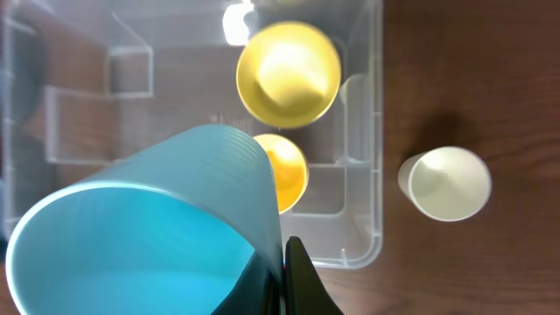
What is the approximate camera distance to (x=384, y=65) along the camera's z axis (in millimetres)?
375

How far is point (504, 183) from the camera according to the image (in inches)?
14.00

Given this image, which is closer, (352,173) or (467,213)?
(467,213)

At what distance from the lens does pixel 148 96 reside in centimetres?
41.8

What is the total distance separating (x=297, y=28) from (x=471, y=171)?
9.52 inches

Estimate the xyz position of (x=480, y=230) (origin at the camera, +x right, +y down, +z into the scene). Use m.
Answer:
(0.260, 0.095, 0.360)

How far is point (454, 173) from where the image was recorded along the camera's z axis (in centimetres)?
32.2

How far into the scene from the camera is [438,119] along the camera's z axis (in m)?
0.366

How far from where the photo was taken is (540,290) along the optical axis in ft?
1.152

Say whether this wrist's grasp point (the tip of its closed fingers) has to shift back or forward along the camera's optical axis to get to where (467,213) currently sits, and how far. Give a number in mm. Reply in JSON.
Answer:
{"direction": "forward", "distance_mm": 191}

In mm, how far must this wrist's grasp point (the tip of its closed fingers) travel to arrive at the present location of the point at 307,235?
307

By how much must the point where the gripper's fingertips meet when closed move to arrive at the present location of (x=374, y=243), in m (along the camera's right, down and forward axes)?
(0.085, 0.042, 0.153)

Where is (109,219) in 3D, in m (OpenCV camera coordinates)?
(-0.065, 0.025, 0.110)

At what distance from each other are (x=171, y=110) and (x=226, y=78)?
0.306 feet

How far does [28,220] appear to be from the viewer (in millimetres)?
76

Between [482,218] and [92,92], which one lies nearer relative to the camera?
[482,218]

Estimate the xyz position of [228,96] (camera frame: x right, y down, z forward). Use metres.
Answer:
(-0.069, -0.084, 0.401)

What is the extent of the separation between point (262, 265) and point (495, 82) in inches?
16.33

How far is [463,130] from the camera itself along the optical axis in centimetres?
36.2

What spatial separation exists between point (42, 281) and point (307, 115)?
0.295 meters

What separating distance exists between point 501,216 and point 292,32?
0.345m

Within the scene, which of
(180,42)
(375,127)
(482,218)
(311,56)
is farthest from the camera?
(180,42)

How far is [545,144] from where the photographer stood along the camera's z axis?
1.144 ft

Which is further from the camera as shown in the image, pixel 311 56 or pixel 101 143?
pixel 101 143

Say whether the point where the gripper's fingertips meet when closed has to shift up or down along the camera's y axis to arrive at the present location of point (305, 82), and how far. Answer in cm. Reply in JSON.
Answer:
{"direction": "up", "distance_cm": 12.8}

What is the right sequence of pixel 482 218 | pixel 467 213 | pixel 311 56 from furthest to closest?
pixel 482 218, pixel 311 56, pixel 467 213

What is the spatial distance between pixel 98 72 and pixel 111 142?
0.110 metres
